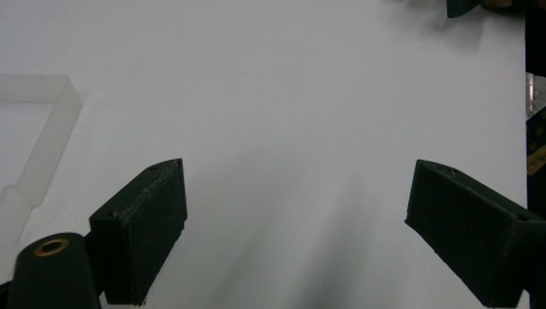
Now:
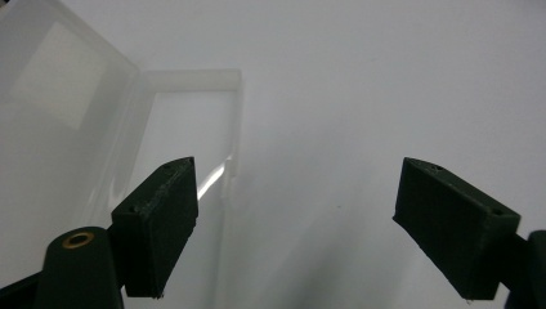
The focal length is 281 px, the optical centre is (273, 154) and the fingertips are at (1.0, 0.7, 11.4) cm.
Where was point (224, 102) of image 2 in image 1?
[36, 117]
